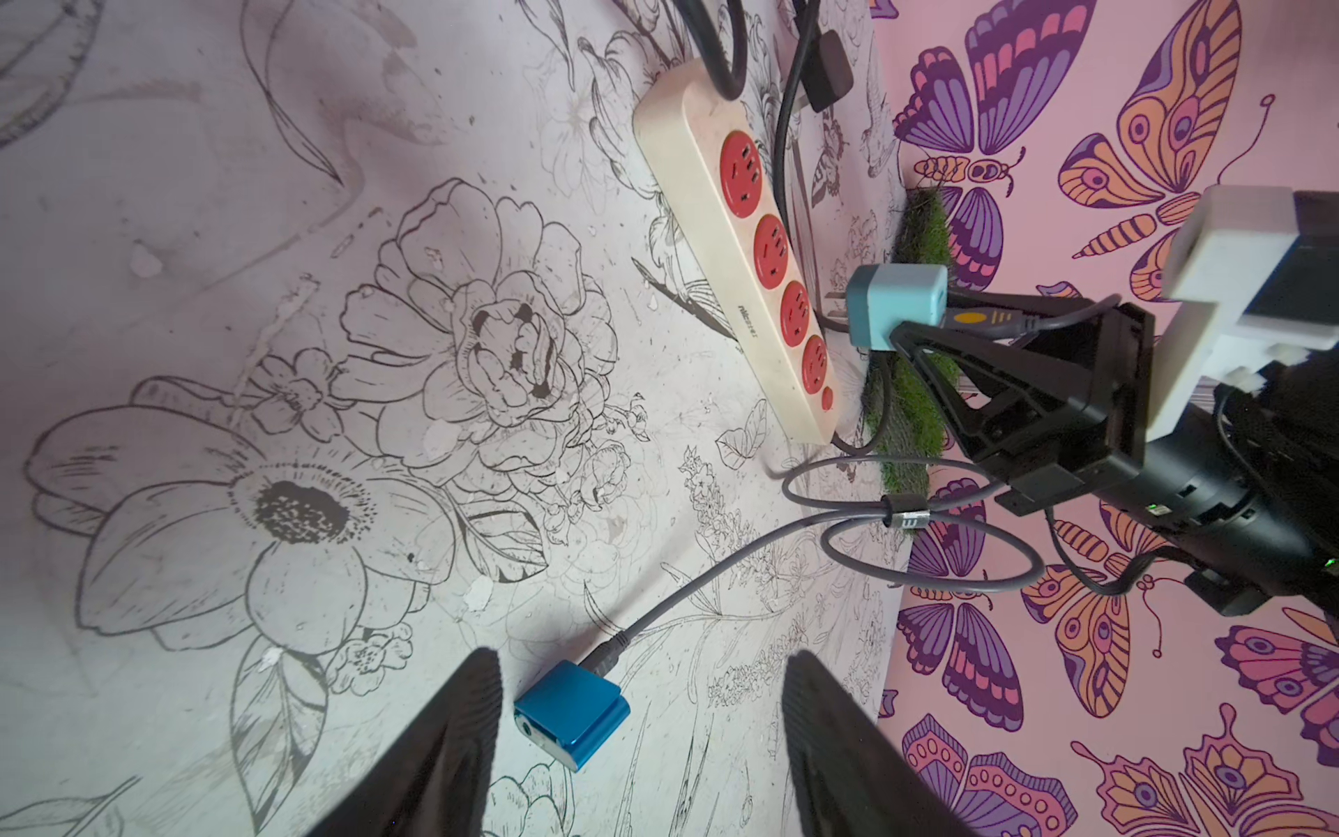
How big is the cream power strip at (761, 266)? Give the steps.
True size: about 23.9 cm
Edge pixels: (665, 74), (836, 416)
Apparent size = sqrt((836 - 665)^2 + (416 - 74)^2) = 382 px
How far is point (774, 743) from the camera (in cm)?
38.9
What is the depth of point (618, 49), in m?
0.203
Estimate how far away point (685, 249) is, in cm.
24.8
